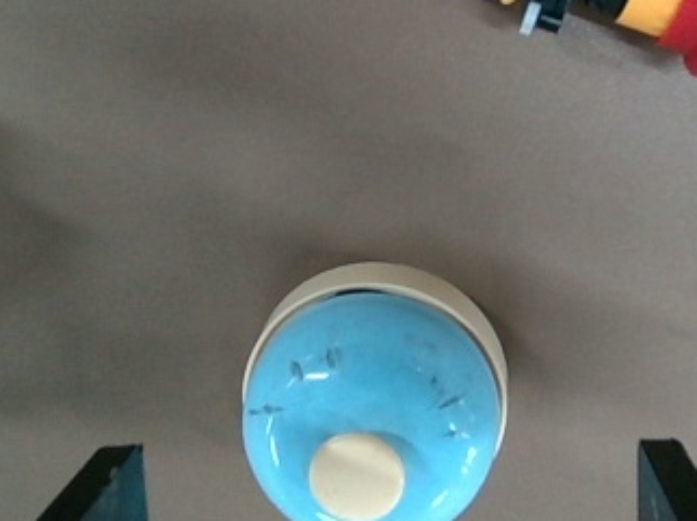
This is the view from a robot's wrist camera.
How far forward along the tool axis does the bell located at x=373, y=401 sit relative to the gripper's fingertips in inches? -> Approximately 0.5 inches
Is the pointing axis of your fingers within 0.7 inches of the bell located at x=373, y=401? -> Yes
